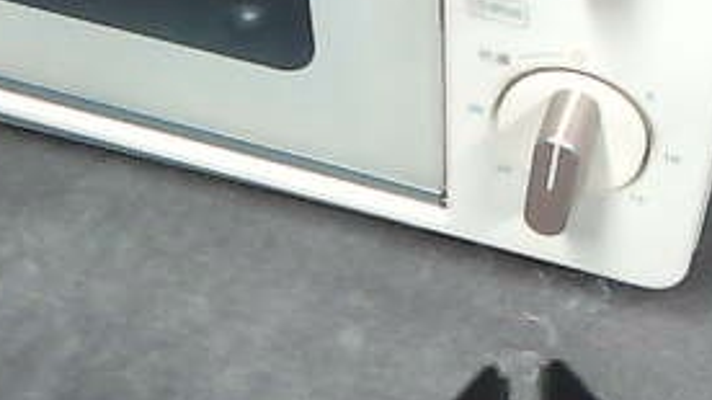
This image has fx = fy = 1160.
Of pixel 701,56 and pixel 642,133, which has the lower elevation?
pixel 642,133
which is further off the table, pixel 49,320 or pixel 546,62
pixel 546,62
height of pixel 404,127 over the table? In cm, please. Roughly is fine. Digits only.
6
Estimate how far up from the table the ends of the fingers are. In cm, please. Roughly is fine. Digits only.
16
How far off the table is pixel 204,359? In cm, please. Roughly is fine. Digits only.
0
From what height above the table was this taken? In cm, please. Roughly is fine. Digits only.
27
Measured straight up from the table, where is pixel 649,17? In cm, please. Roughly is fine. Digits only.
12
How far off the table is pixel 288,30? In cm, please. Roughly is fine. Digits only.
8
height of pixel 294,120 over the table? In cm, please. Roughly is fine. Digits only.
5
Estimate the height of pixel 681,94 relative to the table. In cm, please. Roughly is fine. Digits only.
10
